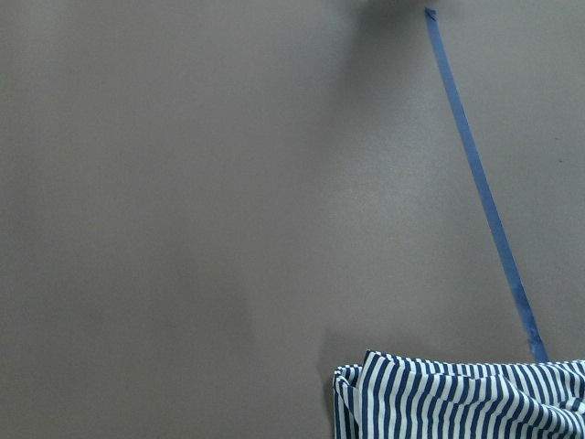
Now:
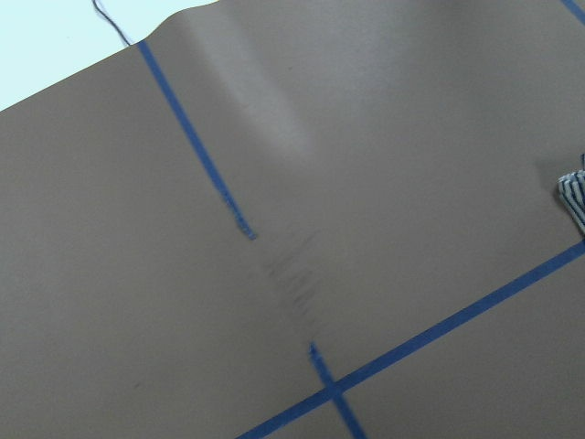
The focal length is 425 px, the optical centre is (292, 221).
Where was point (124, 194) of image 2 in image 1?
out of view
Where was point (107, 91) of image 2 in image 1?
out of view
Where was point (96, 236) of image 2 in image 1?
out of view
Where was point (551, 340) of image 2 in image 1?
out of view
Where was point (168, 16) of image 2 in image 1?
out of view
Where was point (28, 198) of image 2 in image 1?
out of view
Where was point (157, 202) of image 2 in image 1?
out of view
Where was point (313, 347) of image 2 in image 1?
out of view
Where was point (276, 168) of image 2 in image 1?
out of view
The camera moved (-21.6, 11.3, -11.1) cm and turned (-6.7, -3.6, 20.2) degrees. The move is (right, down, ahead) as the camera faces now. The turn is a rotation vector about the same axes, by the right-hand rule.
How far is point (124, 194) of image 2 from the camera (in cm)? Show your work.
Same point in image 1: out of view, so can't triangulate
Depth ≈ 40.4 cm
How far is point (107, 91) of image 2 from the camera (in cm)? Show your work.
Same point in image 1: out of view, so can't triangulate
Depth ≈ 43.4 cm
